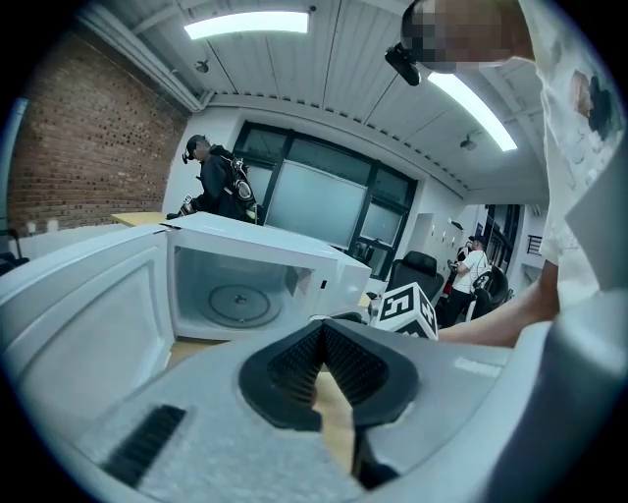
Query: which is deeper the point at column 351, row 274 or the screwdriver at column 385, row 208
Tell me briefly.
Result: I can't spot any screwdriver.
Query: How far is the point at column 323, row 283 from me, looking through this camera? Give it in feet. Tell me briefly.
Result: The point at column 323, row 283 sits about 1.1 feet away.
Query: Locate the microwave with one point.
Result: column 245, row 286
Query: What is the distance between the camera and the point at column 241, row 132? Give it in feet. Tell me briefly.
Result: Maybe 6.9 feet.
